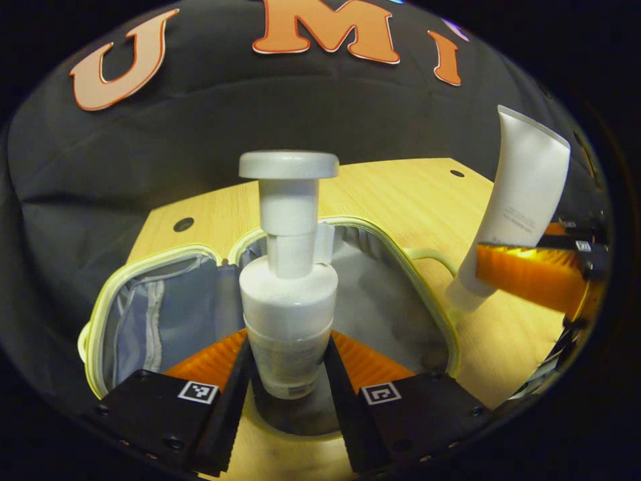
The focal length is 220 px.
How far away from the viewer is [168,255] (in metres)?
0.283

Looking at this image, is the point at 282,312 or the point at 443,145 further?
the point at 443,145

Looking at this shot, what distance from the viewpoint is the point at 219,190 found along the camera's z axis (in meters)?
0.580

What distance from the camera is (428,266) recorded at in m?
0.320

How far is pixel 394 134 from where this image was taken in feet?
1.847

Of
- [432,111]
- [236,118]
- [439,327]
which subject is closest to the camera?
[439,327]

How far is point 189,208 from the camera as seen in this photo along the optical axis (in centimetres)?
51.8

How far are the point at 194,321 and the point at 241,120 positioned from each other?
1.516ft

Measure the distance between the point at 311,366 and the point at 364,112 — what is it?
61.9 cm

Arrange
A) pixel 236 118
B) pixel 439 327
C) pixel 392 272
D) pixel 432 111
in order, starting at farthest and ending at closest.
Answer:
pixel 432 111
pixel 236 118
pixel 392 272
pixel 439 327

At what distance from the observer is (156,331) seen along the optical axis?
0.206 m

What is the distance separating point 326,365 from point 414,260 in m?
0.273

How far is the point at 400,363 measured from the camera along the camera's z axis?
0.202m

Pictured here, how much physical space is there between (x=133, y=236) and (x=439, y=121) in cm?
114.4

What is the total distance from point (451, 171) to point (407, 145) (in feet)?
0.659

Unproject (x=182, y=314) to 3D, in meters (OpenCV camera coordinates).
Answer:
(-0.187, 0.117, 0.234)

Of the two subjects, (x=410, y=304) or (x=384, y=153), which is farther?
(x=384, y=153)

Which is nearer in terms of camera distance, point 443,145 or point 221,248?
point 221,248

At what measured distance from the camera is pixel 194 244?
0.972 feet

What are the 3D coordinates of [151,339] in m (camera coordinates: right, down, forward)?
(-0.228, 0.159, 0.196)

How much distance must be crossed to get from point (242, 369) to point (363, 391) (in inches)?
2.47

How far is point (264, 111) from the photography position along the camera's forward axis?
393 millimetres

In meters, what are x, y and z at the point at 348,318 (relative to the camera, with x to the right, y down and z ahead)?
(0.039, 0.114, 0.258)
